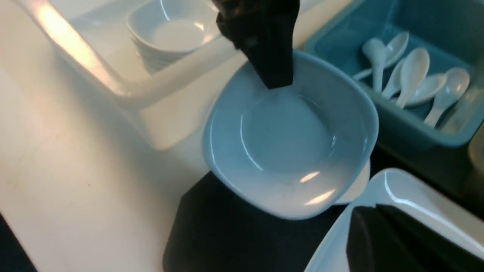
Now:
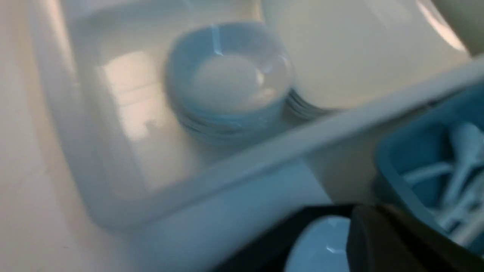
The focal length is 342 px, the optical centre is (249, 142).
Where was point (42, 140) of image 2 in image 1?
[46, 116]
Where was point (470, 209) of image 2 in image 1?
[391, 96]
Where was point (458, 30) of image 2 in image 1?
out of view
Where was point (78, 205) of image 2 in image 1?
[87, 153]
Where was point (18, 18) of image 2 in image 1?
[7, 41]
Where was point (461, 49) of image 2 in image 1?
out of view
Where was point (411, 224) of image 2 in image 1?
on the gripper
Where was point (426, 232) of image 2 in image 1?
on the gripper
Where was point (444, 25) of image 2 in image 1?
out of view
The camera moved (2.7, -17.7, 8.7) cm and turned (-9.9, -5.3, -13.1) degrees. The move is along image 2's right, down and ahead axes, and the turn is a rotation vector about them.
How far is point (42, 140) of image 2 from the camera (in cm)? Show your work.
Match in image 1: (46, 116)
Lens distortion: small
Corrected for the turn = (46, 116) rotated by (9.9, 5.3, 13.1) degrees = (97, 16)
Parallax in y = 16 - 140 = -124 px
Pixels from centre = 16 - 142 = -126 px
Depth = (focal length × move down - pixels from centre × move ahead) / parallax = (342 × (-17.7) - (-126) × 8.7) / (-124) = (-6053.4 - (-1096.2)) / (-124) = -4957.2 / (-124) = 40.0 cm
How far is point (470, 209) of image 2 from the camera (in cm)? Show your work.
Match in image 1: (391, 96)
Lens distortion: small
Corrected for the turn = (391, 96) rotated by (9.9, 5.3, 13.1) degrees = (449, 71)
Parallax in y = 71 - 209 = -138 px
Pixels from centre = 71 - 142 = -71 px
Depth = (focal length × move down - pixels from centre × move ahead) / parallax = (342 × (-17.7) - (-71) × 8.7) / (-138) = (-6053.4 - (-617.7)) / (-138) = -5435.7 / (-138) = 39.4 cm
